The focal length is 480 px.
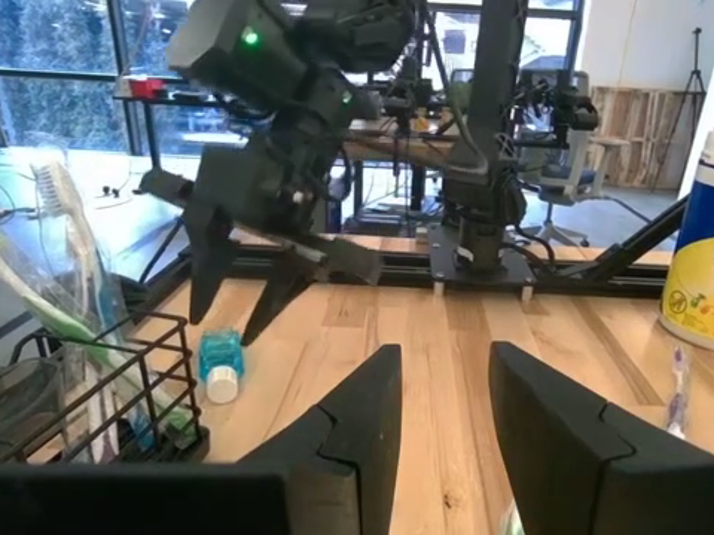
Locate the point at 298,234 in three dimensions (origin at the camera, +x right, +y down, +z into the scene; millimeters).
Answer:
(-40, -23, 346)

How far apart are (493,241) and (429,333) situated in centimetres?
15.5

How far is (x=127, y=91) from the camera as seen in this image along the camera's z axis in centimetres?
397.5

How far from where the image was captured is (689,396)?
38.3 cm

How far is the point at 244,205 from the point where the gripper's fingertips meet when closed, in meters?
0.221

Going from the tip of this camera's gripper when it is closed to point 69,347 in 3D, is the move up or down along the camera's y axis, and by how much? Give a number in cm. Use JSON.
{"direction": "down", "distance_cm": 2.5}

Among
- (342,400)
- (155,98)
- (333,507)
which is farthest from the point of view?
(155,98)

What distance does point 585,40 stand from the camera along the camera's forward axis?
4242 millimetres

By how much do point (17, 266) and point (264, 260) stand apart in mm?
380

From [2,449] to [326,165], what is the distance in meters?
0.247

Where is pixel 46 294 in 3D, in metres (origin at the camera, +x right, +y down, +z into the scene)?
(-0.164, 0.015, 0.272)

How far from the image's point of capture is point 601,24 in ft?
13.685

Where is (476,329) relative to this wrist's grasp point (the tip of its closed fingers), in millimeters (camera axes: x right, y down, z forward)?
(105, 45, 390)

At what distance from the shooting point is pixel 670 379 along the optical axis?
40.7 centimetres

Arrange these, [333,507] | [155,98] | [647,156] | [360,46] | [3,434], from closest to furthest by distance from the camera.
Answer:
[333,507]
[3,434]
[360,46]
[155,98]
[647,156]

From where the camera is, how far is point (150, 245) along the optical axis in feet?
10.345

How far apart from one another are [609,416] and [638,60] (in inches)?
208.43

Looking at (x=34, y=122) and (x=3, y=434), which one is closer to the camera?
(x=3, y=434)

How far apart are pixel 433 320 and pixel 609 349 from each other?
18.0 centimetres

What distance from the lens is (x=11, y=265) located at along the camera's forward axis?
0.818ft

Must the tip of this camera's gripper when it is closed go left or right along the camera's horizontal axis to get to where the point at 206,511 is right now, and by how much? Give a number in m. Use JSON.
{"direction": "left", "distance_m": 0.032}

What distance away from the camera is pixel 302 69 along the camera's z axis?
1.082ft

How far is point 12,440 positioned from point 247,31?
256mm

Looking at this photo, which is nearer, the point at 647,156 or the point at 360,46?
the point at 360,46

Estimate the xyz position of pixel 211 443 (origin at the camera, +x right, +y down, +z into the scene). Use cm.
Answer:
(-10.1, 12.4, 34.8)

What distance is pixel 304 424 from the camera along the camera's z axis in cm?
6.8

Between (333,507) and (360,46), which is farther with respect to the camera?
(360,46)
